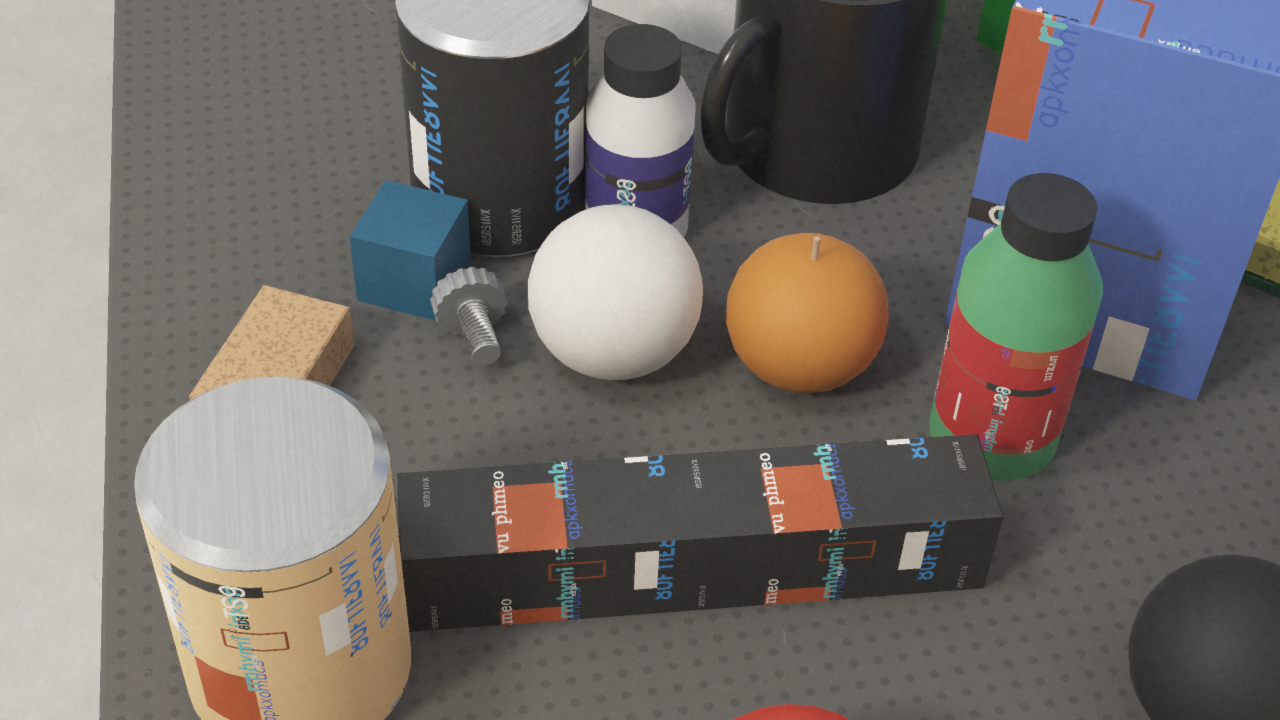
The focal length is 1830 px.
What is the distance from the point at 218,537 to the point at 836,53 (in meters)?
0.335

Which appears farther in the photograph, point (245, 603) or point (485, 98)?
point (485, 98)

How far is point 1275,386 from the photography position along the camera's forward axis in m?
0.718

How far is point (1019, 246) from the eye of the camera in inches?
24.12

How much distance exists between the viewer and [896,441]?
2.088 feet

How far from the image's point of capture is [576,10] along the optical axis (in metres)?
0.692

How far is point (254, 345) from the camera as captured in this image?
68.6cm

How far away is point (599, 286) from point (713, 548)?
0.111m

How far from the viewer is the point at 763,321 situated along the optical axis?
0.674 m

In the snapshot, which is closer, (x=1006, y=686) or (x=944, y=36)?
(x=1006, y=686)

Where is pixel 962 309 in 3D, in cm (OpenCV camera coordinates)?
(11.3, -1.8, 64.1)

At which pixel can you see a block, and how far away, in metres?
[408, 247], 0.707 metres

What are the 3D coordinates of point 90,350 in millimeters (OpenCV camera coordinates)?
(-533, -9, 1773)

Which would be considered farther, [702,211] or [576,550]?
[702,211]

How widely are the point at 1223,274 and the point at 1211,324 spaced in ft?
0.083

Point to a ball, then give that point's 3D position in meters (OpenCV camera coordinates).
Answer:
(615, 292), at (-0.009, -0.024, 0.662)

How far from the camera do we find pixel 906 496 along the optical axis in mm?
620

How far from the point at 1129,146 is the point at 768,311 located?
0.461 ft

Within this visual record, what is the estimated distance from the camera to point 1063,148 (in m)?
0.654
